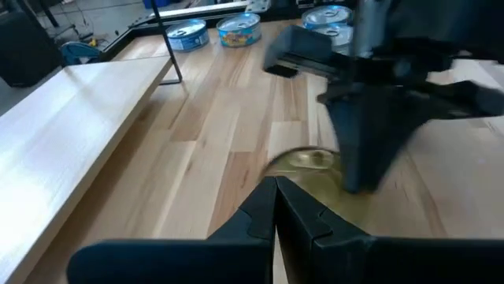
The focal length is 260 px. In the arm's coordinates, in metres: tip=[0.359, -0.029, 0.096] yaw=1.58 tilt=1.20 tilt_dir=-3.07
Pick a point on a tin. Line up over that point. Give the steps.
Tin: at (309, 160)
Going straight down, the gripper lands: below the image
Gap right in the image ~ 0.030 m
Gap up in the image ~ 0.114 m
Image right, in the arm's axes = (cos(yaw), sin(yaw)) = (cos(1.58), sin(1.58)) = (-0.009, 1.000)
Image up, in the arm's axes = (-sin(yaw), cos(yaw)) = (-1.000, -0.009)
Move = gap right * image right + gap up * image up = 0.030 * (-0.009, 1.000) + 0.114 * (-1.000, -0.009) = (-0.114, 0.029) m
New position = tip + move = (0.359, -0.029) + (-0.114, 0.029) = (0.245, 0.000) m
Distance to move = sqrt((-0.114)**2 + 0.029**2) = 0.118 m
Lined up to begin with (within 0.02 m)? 0.118 >= 0.02, so no
